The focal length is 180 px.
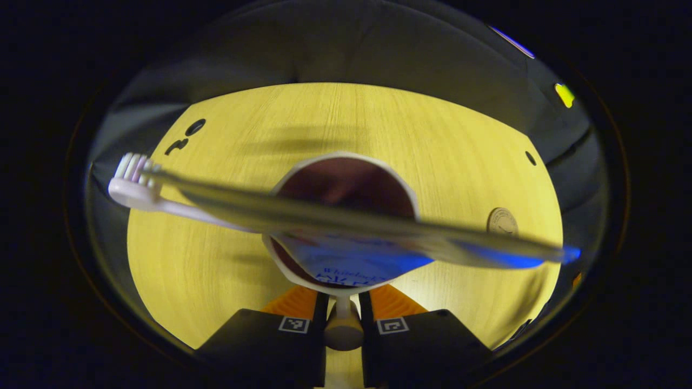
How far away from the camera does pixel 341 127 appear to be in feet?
0.762

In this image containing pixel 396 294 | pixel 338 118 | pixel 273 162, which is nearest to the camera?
pixel 396 294

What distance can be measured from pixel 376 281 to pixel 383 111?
0.925 ft

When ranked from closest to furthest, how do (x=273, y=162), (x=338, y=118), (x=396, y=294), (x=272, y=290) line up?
(x=396, y=294), (x=272, y=290), (x=273, y=162), (x=338, y=118)

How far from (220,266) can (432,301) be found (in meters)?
0.254

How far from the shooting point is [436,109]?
0.870 ft

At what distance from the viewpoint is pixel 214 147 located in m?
0.211

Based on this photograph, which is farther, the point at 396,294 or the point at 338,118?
the point at 338,118

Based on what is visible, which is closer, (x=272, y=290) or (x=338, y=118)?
(x=272, y=290)

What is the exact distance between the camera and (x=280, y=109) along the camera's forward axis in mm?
243

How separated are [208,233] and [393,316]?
22.1cm

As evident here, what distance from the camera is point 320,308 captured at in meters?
0.083

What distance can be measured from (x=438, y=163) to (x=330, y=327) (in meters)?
0.246

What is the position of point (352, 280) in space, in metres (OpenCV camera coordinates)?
(0.003, 0.042, 0.071)

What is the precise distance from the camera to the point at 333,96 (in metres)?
0.261

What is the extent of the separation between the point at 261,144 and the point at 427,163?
0.236 meters

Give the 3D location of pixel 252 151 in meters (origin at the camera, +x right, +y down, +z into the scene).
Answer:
(-0.131, -0.076, 0.210)

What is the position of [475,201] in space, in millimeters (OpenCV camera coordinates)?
(186, 4, 197)

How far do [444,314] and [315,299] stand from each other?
0.079 metres

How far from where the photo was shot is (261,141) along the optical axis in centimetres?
21.7

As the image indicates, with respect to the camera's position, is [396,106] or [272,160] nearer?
[272,160]

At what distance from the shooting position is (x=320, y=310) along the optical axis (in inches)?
3.17

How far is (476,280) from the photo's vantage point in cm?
15.4
